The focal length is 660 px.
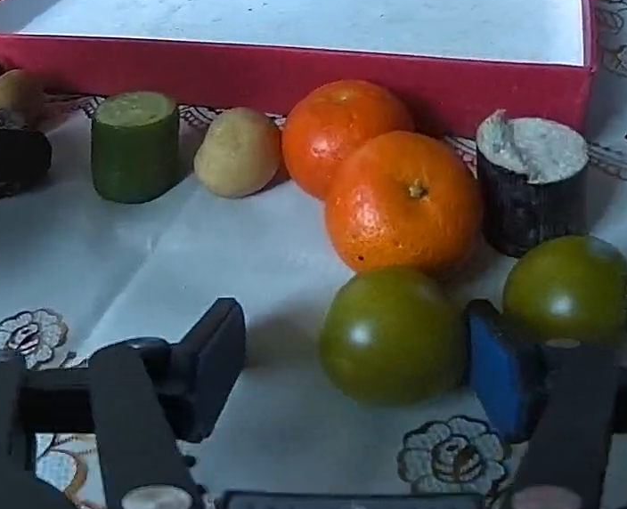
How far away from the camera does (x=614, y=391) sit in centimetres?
8.0

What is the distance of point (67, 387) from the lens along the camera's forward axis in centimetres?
9.2

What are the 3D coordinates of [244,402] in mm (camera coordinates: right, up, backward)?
(-17, -37, -163)

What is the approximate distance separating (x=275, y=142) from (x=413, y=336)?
99 mm

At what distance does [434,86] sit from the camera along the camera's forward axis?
22.4 centimetres

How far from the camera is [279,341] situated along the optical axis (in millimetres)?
177

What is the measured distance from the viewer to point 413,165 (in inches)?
6.80

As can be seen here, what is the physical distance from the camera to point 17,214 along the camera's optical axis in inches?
8.93

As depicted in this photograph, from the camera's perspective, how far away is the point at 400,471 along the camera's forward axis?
0.146 m

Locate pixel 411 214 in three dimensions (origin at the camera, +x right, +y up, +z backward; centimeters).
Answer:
(2.5, 1.0, -16.8)

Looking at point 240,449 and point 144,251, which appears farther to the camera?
point 144,251

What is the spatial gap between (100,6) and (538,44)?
25.4 centimetres

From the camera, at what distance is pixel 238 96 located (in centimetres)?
25.6

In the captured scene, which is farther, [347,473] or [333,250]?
[333,250]

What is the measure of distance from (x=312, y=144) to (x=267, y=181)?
2.4cm

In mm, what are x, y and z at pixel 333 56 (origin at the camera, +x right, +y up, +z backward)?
(7, 70, -227)

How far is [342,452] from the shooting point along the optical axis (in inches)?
5.91

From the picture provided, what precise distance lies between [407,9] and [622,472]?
10.14 inches

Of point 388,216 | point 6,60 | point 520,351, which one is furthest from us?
point 6,60

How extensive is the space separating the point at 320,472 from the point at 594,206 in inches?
4.90

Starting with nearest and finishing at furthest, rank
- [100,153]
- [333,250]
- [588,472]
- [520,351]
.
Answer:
[588,472] → [520,351] → [333,250] → [100,153]

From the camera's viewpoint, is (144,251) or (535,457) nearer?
(535,457)

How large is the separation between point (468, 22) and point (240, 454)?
24.0cm
